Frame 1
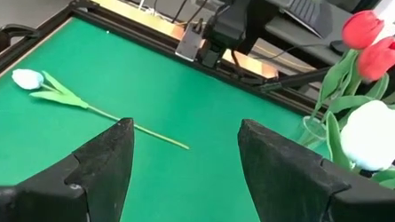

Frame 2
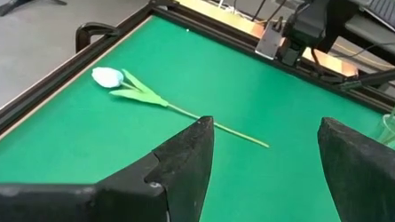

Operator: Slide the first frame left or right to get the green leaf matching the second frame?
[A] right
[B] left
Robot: A
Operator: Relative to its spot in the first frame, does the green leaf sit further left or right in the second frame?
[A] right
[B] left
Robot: A
